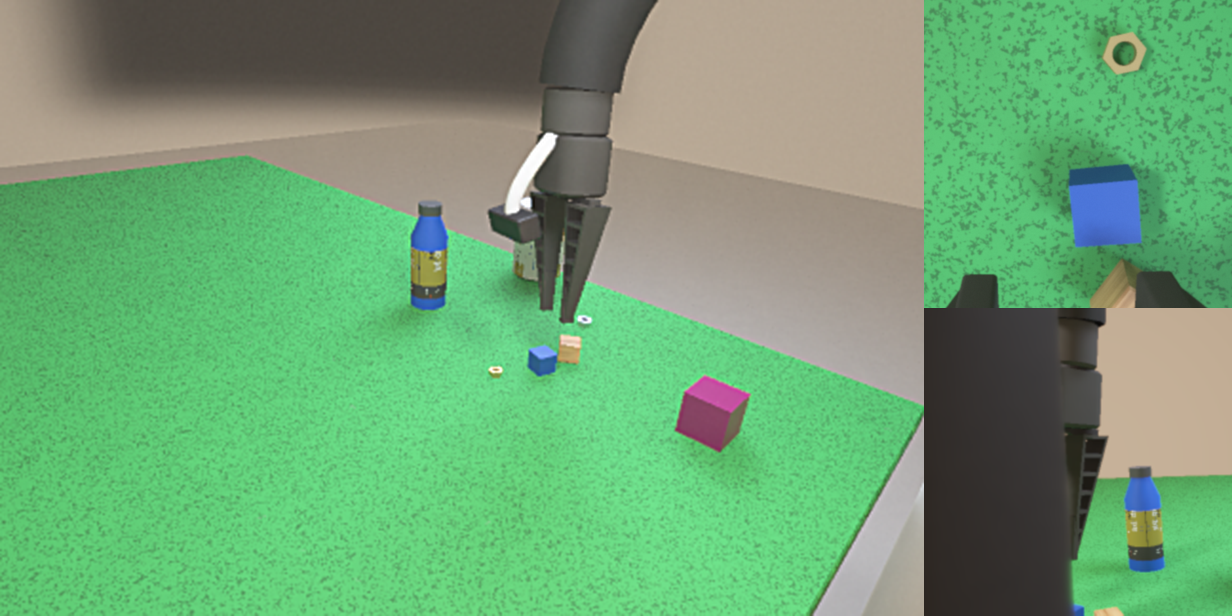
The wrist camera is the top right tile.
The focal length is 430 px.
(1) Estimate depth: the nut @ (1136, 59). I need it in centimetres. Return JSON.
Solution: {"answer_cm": 15.3}
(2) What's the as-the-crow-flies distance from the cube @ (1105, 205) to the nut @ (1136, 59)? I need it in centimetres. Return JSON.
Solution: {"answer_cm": 5.2}
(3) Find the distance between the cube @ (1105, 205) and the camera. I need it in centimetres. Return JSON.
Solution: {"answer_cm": 14.8}
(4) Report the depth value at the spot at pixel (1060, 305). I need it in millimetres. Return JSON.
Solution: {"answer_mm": 181}
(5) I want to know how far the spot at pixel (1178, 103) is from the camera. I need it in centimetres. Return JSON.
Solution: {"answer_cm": 16.4}
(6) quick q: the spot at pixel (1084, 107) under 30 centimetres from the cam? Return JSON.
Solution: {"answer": true}
